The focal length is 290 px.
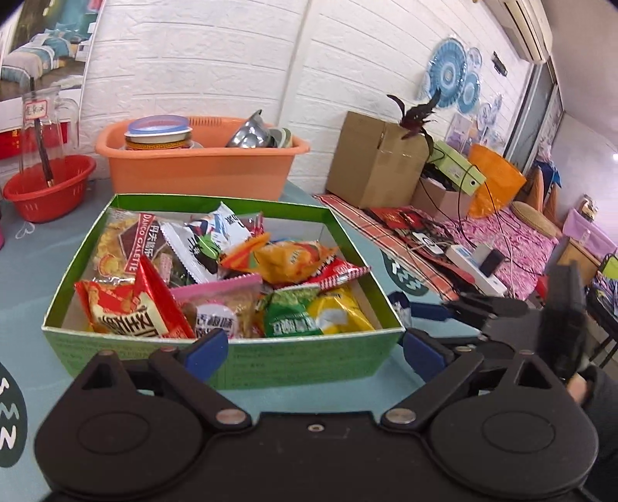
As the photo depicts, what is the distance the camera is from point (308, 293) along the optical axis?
0.222m

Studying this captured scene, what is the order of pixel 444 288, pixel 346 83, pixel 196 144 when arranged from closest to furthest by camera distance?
pixel 196 144 → pixel 444 288 → pixel 346 83

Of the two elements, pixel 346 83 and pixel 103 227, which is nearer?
pixel 103 227

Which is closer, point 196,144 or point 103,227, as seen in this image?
point 103,227

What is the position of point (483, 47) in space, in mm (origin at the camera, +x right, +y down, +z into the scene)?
(736, -961, 836)

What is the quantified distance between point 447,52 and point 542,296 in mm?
1266

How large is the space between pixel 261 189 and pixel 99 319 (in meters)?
0.309

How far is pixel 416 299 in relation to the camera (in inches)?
14.56

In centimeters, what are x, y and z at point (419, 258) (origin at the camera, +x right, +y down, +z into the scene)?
(23.5, -1.4, 63.1)

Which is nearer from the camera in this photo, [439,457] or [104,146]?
[439,457]

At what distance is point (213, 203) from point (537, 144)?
2.958 m

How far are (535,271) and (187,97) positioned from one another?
1.184 metres

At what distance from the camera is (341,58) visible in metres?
0.592

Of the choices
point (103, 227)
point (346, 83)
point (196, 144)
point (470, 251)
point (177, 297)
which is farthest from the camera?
point (470, 251)

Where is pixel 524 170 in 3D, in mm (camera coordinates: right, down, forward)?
(1945, -880, 2077)

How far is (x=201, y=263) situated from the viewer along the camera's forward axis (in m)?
0.234

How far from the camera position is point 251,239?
26.9 centimetres

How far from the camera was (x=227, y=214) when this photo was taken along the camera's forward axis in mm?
275

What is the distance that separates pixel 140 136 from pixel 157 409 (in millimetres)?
395

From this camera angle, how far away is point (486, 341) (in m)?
0.207

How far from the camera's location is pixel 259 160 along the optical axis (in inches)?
14.38

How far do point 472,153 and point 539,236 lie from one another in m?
0.699

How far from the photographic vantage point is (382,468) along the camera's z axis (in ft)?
0.144
